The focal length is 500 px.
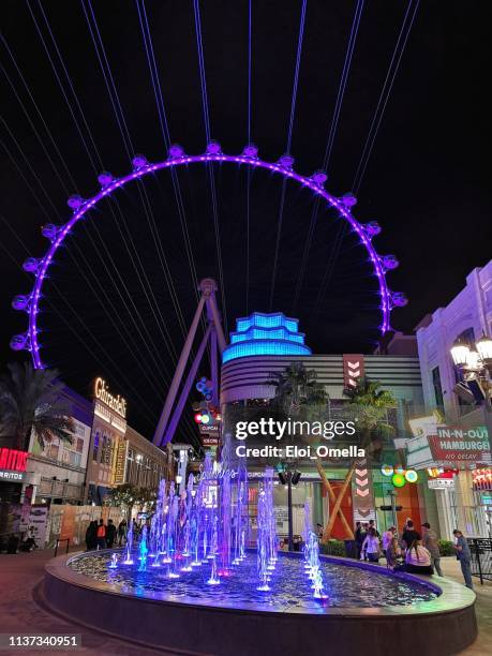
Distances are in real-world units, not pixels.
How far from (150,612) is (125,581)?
17.6ft

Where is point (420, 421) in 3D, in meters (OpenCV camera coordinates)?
(10.34, 5.55, 29.84)

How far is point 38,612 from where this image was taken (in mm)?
9820

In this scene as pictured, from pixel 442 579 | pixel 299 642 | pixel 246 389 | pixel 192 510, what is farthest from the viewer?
pixel 246 389

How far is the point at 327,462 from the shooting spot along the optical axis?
3969 centimetres

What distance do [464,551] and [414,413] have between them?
17690 millimetres

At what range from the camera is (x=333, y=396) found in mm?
57344

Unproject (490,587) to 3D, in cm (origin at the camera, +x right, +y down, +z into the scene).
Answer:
(758, 806, 1563)

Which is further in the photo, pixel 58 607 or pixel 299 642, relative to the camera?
pixel 58 607

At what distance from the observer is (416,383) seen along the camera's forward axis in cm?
5594

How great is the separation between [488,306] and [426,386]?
16.1 meters

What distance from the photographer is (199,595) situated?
10.9 meters

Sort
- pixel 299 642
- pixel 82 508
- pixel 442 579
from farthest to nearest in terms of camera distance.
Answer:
pixel 82 508 > pixel 442 579 > pixel 299 642

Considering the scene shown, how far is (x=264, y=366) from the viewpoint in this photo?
7038cm

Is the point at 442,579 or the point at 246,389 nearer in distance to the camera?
the point at 442,579

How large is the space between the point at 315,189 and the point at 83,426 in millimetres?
29016

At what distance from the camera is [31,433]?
3428 cm

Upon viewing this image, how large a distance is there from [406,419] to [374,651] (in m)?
28.1

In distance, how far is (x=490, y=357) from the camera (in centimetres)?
1121

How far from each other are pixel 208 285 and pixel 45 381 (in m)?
38.9

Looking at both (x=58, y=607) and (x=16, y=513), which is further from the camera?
(x=16, y=513)

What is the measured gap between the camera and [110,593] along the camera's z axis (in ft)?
27.3

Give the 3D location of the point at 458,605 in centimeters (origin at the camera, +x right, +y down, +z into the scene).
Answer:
(340, 444, 808)
